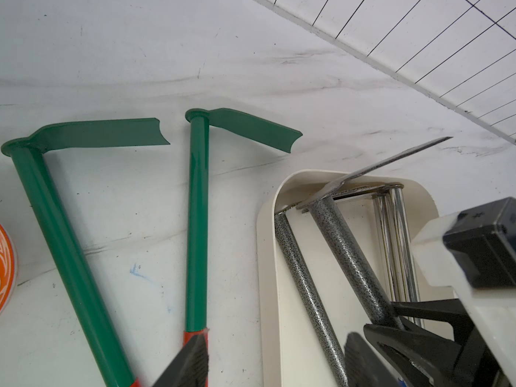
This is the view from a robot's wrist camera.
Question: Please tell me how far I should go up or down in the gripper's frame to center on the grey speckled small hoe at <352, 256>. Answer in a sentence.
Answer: The gripper should go 4.2 centimeters down.

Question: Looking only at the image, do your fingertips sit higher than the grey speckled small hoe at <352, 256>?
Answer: No.

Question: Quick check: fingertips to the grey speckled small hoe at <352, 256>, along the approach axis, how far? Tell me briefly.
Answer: Approximately 10.3 centimeters.

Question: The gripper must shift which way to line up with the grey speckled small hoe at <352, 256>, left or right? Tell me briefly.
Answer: Right.

